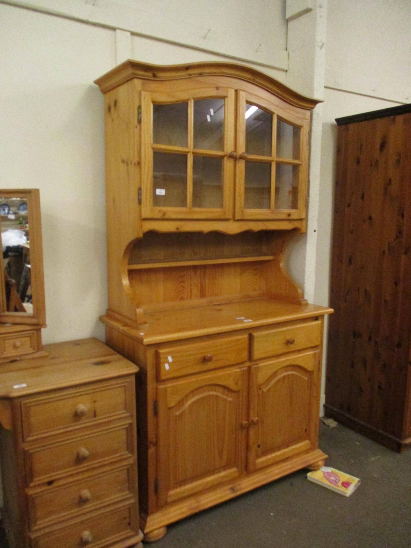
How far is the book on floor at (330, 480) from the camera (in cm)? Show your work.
Edges: (310, 471), (355, 490)
Real size ≈ 24.1 cm
Size in the image = √((355 − 310)² + (490 − 471)²) = 49 px
Focal length ≈ 420 px
Depth = focal length × real size ÷ size in the image = 420 × 24.1 ÷ 49 = 206.6 cm
